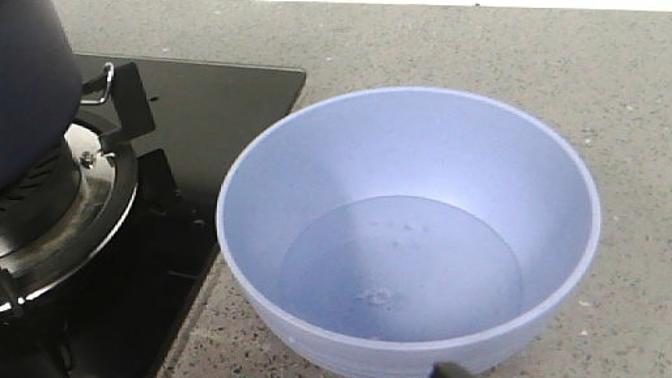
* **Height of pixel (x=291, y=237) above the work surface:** 1.0 in.
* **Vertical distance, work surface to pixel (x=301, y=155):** 2.2 in.
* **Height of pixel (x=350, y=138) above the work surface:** 2.2 in.
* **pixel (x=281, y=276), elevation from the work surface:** 0.9 in.
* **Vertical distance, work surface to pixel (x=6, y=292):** 0.8 in.
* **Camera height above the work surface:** 10.0 in.
